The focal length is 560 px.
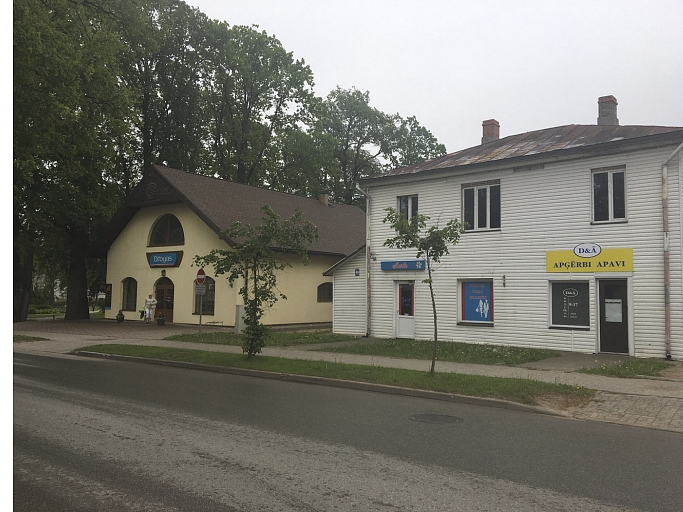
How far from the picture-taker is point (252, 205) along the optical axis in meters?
29.9

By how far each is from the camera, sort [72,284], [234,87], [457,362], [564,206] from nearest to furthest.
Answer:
[457,362]
[564,206]
[72,284]
[234,87]

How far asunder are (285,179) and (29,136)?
101 feet

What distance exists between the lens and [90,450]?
20.8ft

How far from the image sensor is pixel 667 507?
15.5 feet

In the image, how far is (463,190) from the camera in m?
19.1

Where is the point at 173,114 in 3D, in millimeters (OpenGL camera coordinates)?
(-11955, 10078, -40332)

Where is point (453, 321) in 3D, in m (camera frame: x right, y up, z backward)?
(3.79, -2.22, -18.93)

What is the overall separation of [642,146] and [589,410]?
9.37 meters

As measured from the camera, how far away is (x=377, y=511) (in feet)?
15.0

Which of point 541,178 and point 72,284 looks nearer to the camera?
point 541,178

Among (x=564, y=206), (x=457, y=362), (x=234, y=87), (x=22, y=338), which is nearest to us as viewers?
(x=457, y=362)

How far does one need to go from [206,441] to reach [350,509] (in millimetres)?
2714

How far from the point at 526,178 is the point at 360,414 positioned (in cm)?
1174

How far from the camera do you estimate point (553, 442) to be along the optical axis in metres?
6.93

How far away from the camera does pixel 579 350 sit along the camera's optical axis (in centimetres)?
1609

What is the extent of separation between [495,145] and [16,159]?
53.4 ft

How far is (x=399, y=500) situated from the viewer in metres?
4.81

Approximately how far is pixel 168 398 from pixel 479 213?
12.4 metres

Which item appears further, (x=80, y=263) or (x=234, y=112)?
(x=234, y=112)

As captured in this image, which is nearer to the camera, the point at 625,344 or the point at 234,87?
the point at 625,344

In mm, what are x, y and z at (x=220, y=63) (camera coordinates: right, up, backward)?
(-8763, 13957, -40974)

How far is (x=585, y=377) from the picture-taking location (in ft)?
38.6
